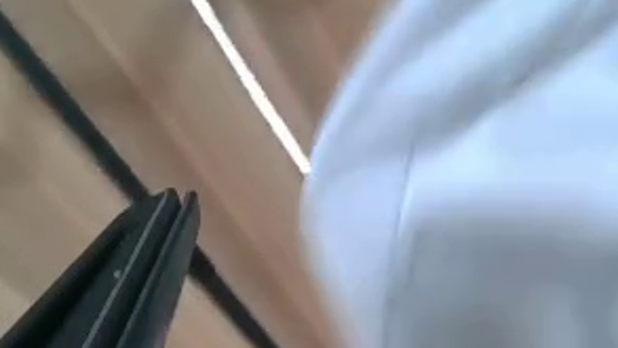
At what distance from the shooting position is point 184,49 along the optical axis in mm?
879

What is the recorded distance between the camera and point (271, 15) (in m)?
0.880

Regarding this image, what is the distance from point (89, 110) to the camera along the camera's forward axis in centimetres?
88.2

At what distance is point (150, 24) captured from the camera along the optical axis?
2.824 feet

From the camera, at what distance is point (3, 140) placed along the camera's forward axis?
883mm

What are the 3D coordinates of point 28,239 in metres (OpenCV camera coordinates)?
(-0.357, 0.087, 0.939)

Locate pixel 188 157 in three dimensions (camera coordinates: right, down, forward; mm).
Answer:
(-157, -21, 967)

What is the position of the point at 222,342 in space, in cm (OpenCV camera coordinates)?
(-13.2, 26.7, 109.5)

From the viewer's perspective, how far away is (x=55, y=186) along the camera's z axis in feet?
3.017

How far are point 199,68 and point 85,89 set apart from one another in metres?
0.136

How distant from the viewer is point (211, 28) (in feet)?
2.853

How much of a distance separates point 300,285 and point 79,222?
0.348 metres

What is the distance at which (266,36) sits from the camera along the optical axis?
0.888 metres

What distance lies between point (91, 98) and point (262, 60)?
0.210m

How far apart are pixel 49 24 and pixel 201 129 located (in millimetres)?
213

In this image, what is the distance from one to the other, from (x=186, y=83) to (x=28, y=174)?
22.6cm

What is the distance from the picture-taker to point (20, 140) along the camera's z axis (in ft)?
2.893
